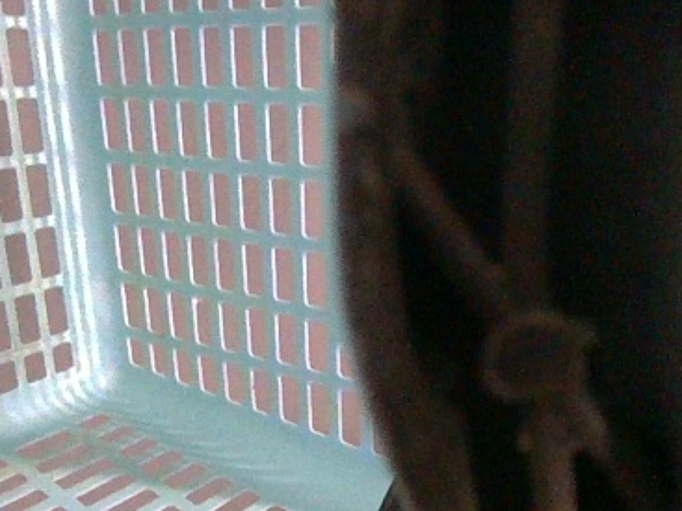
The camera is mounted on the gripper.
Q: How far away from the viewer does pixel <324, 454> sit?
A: Somewhere near 0.300m.
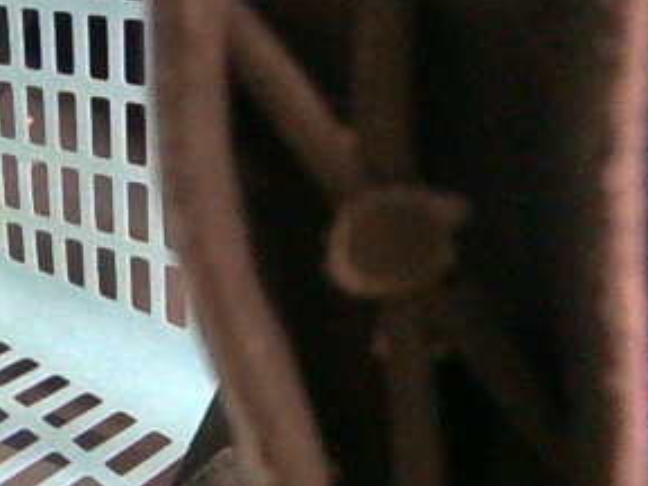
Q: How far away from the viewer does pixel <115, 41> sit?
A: Somewhere near 0.275m.
